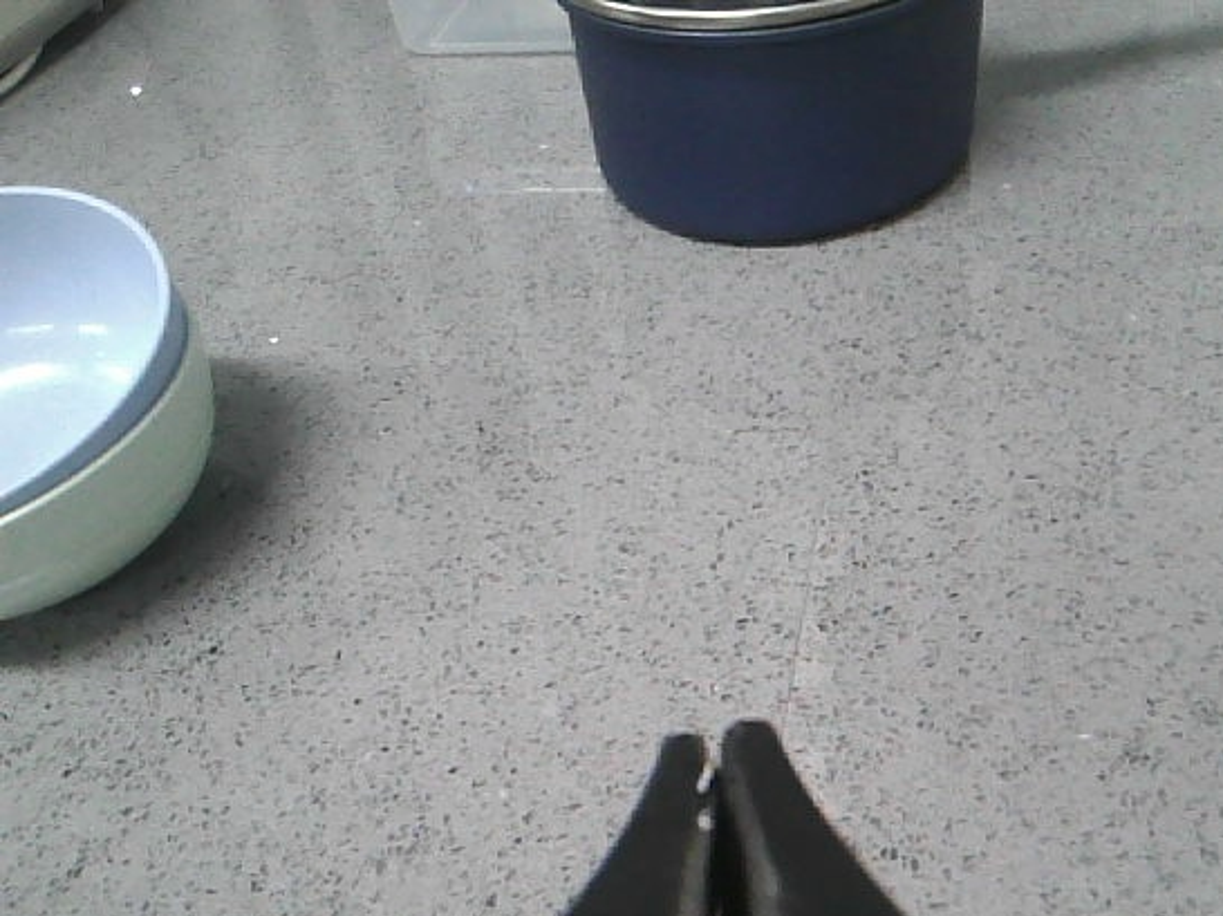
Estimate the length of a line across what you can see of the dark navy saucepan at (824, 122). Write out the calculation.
Real size: about 14.7 cm
Endpoints: (592, 122), (971, 122)
Size in the image = 971 - 592 = 379 px
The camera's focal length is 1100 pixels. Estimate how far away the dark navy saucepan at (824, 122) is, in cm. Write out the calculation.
Distance from the camera = focal length * real size / size in the image = 1100 * 14.7 / 379 = 42.7 cm
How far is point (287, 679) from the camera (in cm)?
30.5
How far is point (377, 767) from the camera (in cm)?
28.2
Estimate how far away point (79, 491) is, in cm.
28.9
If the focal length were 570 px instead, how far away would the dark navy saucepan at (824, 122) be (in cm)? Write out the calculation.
Distance from the camera = focal length * real size / size in the image = 570 * 14.7 / 379 = 22.1 cm
